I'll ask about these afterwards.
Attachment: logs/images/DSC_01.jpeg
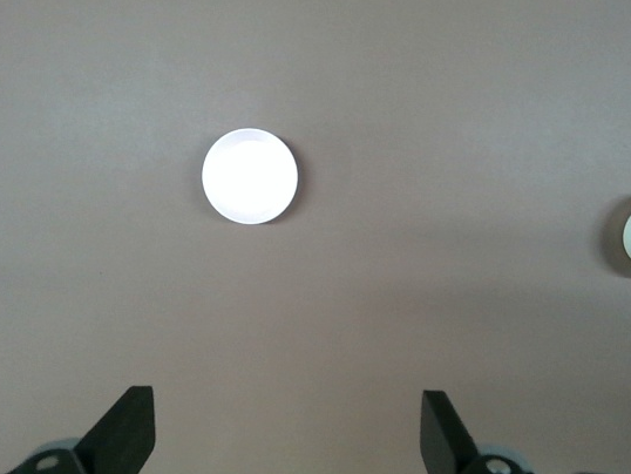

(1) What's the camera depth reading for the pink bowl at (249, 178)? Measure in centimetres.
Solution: Estimated at 60.7 centimeters.
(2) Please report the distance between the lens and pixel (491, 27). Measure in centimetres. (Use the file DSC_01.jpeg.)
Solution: Around 59.4 centimeters.
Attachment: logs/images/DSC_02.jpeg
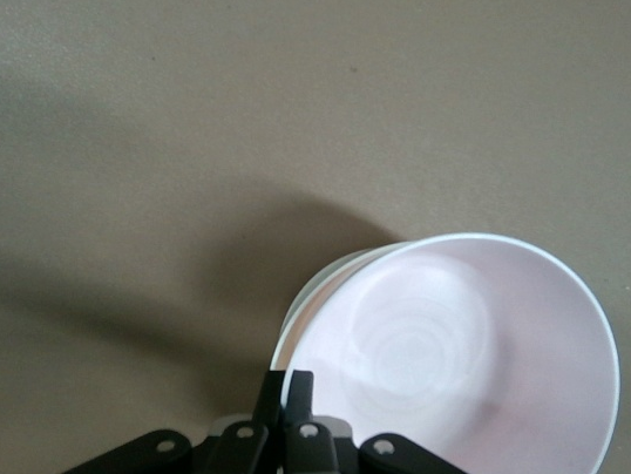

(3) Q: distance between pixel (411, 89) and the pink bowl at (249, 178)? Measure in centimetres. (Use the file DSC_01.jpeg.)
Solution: About 24.5 centimeters apart.
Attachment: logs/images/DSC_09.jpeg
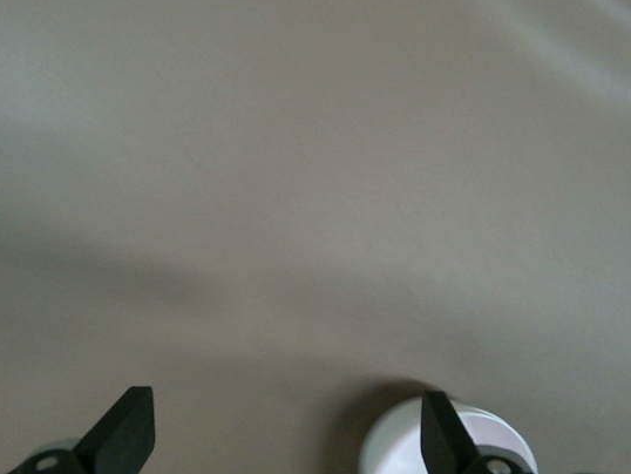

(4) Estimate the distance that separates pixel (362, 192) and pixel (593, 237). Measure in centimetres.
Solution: About 18.7 centimeters.
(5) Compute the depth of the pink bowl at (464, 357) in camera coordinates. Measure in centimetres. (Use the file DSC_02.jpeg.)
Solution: Looks like 20.1 centimeters.
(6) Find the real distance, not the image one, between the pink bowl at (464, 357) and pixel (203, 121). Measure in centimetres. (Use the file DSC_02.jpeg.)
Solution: About 15.3 centimeters.
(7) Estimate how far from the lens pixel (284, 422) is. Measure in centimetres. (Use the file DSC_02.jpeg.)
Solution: Depth: 13.2 centimeters.
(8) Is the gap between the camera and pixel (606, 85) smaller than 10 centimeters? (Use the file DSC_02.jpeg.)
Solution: nope
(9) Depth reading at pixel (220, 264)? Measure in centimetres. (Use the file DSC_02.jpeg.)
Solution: The depth is 20.2 centimeters.
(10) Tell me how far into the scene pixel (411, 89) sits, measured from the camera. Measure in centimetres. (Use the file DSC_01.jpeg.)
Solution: 60.5 centimeters.
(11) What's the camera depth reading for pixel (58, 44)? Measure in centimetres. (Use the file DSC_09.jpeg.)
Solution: That's 27.3 centimeters.
